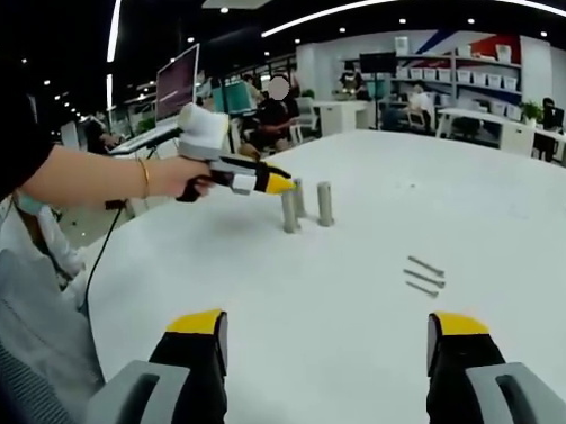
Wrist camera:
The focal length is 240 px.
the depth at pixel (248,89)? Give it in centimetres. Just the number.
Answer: 173.4
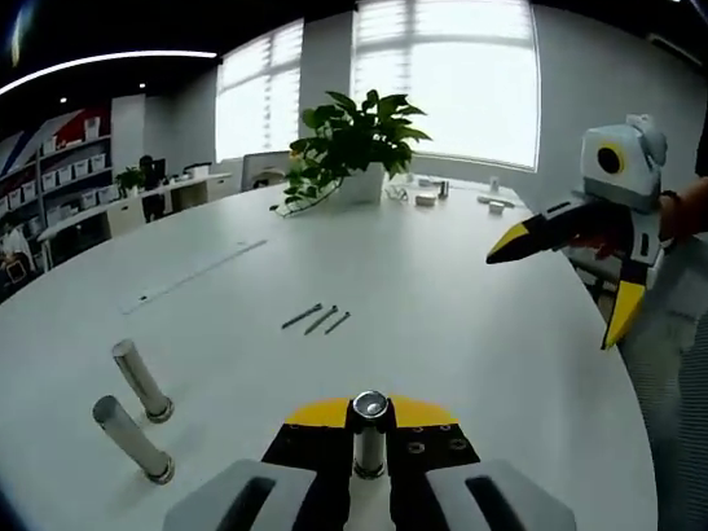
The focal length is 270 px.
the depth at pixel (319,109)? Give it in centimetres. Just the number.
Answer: 70.7
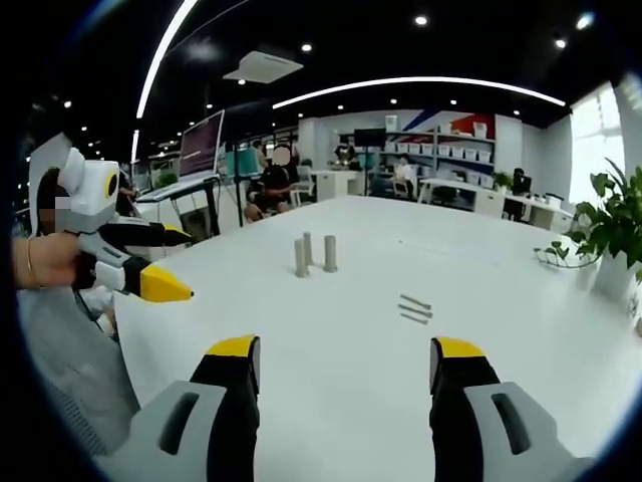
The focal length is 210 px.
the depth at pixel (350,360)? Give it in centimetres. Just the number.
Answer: 20.2
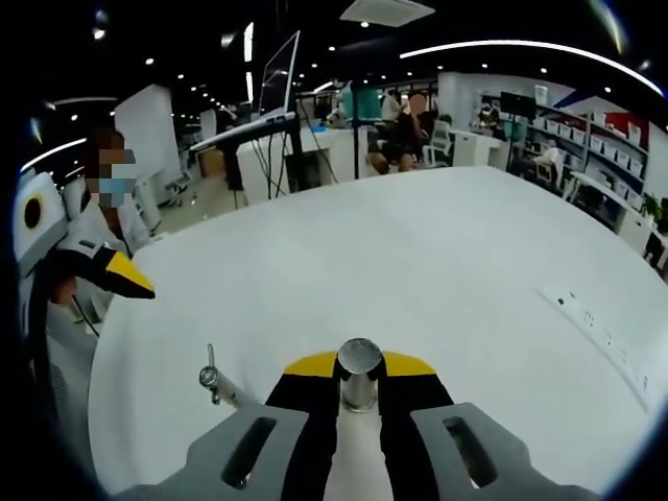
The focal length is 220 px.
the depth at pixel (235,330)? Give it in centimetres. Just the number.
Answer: 18.1
